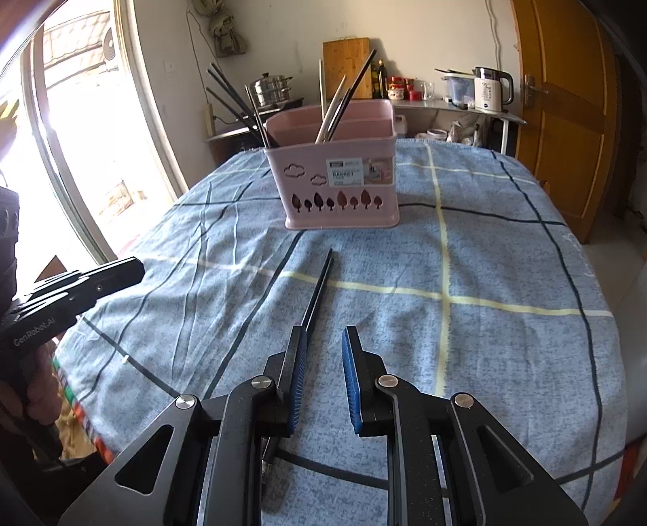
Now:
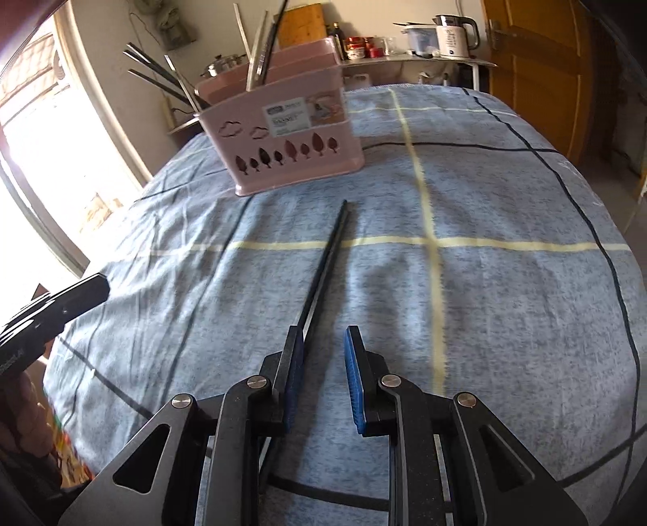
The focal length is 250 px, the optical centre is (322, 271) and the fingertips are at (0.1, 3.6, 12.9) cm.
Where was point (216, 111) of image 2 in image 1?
[285, 152]
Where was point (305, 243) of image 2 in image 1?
[347, 283]
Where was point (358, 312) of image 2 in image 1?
[386, 344]
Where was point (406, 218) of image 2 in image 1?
[429, 276]
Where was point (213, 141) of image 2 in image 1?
[276, 176]
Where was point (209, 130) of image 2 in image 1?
[274, 167]
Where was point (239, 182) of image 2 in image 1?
[291, 217]
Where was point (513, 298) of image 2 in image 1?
[500, 347]
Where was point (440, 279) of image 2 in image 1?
[448, 327]
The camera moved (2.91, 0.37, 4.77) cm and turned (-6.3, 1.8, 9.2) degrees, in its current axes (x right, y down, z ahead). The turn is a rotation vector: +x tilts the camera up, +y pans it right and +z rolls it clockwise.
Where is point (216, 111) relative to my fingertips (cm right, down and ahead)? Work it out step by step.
Match in image 1: (285, 152)
Lens distortion: too large to triangulate
Estimated depth ≈ 18.3 cm
Right of the camera ≈ -9.9 cm
Down from the camera ≈ -15.0 cm
Offset = (right, down, depth) - fingertips = (-9.9, -15.0, 18.3) - (0.1, 3.6, 12.9) = (-10.0, -18.6, 5.4) cm
Would closing now pinch that exact spot? no
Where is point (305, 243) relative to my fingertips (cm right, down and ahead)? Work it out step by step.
Match in image 1: (347, 283)
Lens distortion: small
Without the rotation = (347, 283) rotated by (6.3, -1.8, -9.2) degrees = (339, 252)
Shift in x = 339 - 305 = 34 px
Pixels from centre = 339 - 322 = 17 px
Depth = (focal length * move right - pixels from centre * move ahead) / shift = (250 * 2.91 - 17 * 4.77) / 34 = (727.5 - 81.09) / 34 = 646.41 / 34 = 19.0 cm
Right of the camera = (x - centre x) * depth / focal length = (305 - 322) * 19.0 / 250 = -1.3 cm
Down from the camera = (y - centre y) * depth / focal length = (243 - 271) * 19.0 / 250 = -2.1 cm
Offset = (right, down, depth) - fingertips = (-1.3, -2.1, 19.0) - (0.1, 3.6, 12.9) = (-1.4, -5.7, 6.1) cm
Would closing now pinch that exact spot? no
